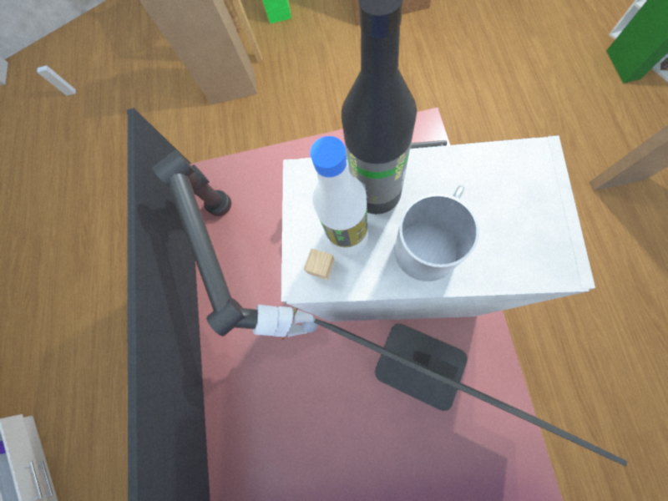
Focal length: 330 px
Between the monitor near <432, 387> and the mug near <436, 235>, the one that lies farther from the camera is the monitor.
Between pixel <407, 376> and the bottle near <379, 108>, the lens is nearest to the bottle near <379, 108>.
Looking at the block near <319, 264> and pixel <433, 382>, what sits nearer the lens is the block near <319, 264>.
